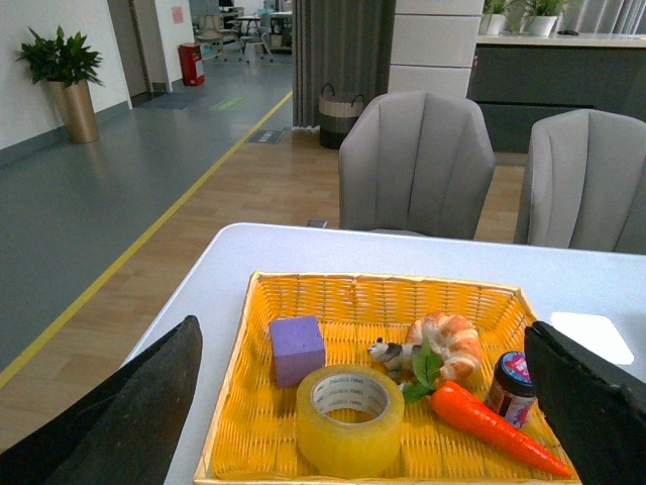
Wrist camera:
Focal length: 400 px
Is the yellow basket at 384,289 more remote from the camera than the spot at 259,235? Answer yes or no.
no
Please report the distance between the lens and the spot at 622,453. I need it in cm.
Around 7.1cm.
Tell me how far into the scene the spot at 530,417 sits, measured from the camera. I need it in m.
I'd say 0.454m.
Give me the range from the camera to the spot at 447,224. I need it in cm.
Around 107.5cm.
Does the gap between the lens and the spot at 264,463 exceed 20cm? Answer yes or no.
yes
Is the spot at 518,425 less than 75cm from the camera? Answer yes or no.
yes
